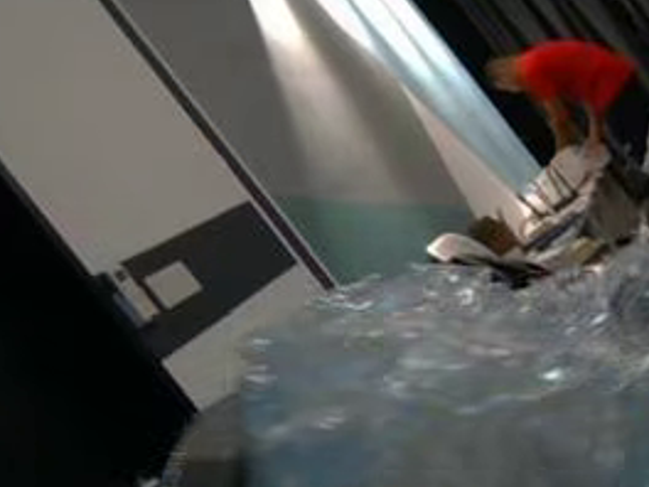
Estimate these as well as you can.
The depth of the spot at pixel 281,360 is 9.0 cm.
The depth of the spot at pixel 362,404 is 8.2 cm.
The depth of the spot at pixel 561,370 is 8.3 cm.
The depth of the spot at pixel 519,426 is 7.9 cm.
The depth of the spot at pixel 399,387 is 8.3 cm.
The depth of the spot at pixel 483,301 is 9.6 cm.
